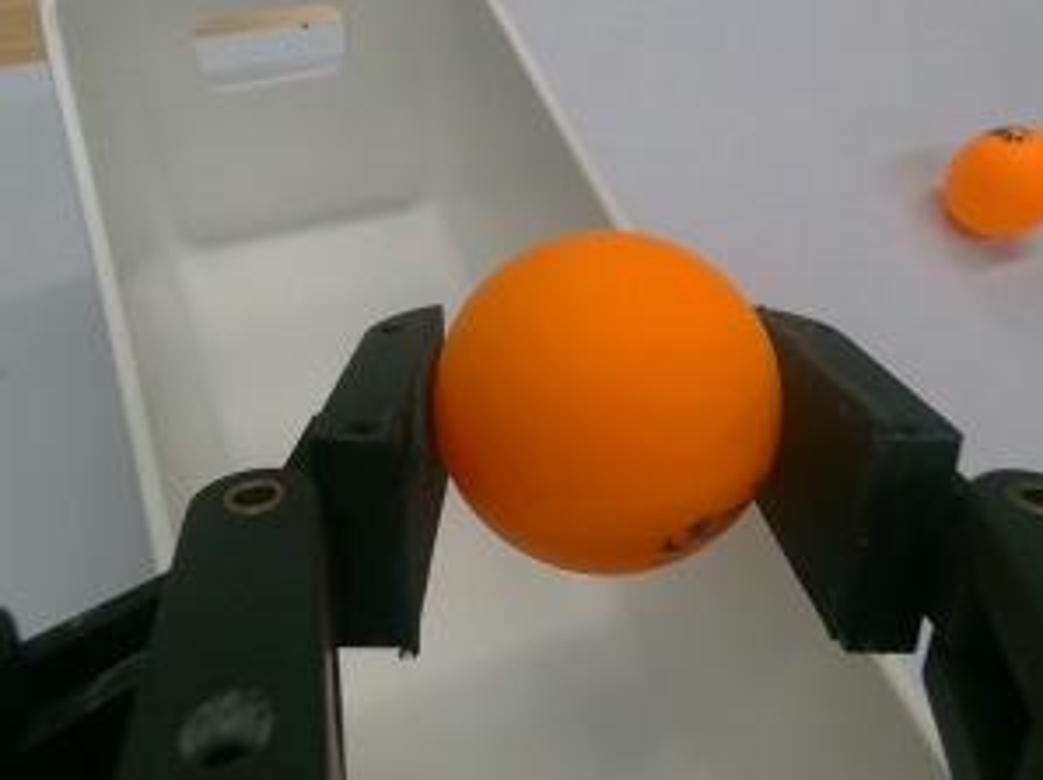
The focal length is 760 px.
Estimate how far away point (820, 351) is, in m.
0.09
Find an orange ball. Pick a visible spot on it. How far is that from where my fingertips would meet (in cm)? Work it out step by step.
Where the fingertips would meet: at (586, 374), depth: about 11.2 cm
Orange ball: at (607, 379), depth: about 8.1 cm
Ahead = object depth - fingertip depth = 8.1 - 11.2 = -3.1 cm
Right of the fingertips: about 0.0 cm
Down from the fingertips: about 0.0 cm
Distance = sqrt(ahead^2 + right^2 + down^2) = sqrt((-3.1)^2 + 0.0^2 + 0.0^2) = 3.1 cm
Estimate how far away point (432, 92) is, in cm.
23.2
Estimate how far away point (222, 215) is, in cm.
24.1
